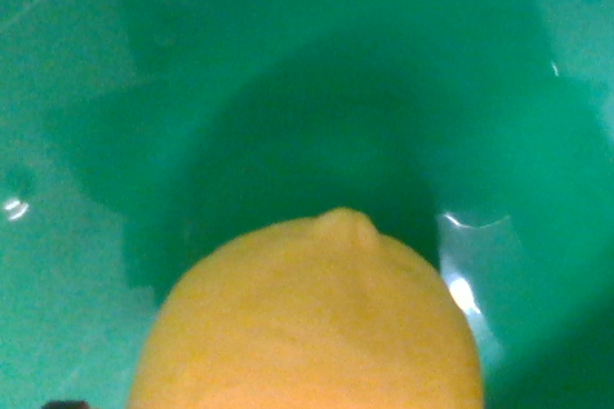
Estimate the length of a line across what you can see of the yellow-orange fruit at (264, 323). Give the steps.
Real span ≈ 4.6 cm
Edge pixels: (154, 323), (467, 323)
Span in the image = 467 − 154 = 313 px
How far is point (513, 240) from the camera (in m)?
0.172
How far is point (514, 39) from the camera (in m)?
0.164
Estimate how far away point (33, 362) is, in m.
0.167
